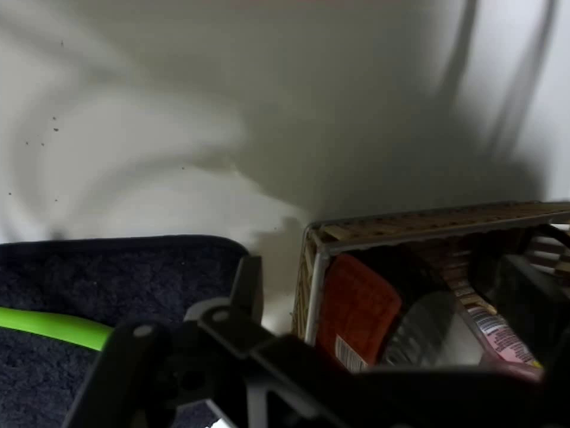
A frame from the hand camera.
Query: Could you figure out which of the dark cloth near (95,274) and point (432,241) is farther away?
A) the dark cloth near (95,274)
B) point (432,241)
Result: B
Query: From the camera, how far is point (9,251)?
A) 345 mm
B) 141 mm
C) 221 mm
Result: C
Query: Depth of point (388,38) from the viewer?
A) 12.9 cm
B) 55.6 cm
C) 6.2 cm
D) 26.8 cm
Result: D
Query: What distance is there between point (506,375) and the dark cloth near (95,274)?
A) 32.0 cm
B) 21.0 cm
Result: B
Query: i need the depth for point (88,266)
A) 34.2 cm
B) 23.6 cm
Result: B
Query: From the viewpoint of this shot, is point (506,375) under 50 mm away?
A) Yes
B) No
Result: B
